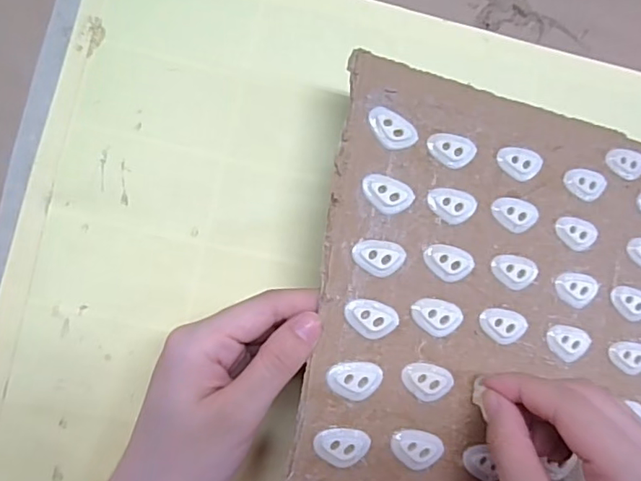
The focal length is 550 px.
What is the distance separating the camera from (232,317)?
9.54 inches

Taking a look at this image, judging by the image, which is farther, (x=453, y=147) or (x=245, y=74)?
(x=245, y=74)

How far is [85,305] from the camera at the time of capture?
284 millimetres

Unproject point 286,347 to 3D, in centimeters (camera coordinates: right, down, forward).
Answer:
(-1.5, 4.6, 23.7)

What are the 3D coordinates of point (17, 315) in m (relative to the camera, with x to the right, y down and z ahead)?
(-0.154, 0.038, 0.278)

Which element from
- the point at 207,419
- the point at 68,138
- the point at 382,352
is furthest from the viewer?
the point at 68,138

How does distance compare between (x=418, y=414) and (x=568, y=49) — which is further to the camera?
(x=568, y=49)

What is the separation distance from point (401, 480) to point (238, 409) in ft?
0.290

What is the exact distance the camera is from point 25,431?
27.3 centimetres

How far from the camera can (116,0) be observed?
0.987 ft

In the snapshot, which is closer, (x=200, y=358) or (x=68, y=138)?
(x=200, y=358)

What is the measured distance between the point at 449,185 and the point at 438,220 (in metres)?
0.019

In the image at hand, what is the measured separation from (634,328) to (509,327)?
0.078 m

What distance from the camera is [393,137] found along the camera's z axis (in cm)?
26.5

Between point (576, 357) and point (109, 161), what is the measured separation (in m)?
0.264

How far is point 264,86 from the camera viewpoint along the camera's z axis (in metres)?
0.304

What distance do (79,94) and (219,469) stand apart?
8.06 inches

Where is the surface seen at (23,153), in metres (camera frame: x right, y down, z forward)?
(-0.155, -0.045, 0.285)

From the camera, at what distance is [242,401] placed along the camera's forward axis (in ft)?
0.750

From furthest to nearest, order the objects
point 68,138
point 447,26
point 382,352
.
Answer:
1. point 447,26
2. point 68,138
3. point 382,352

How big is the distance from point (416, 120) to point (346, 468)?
0.168m

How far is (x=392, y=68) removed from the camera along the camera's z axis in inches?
10.65

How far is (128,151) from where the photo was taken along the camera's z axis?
293 mm
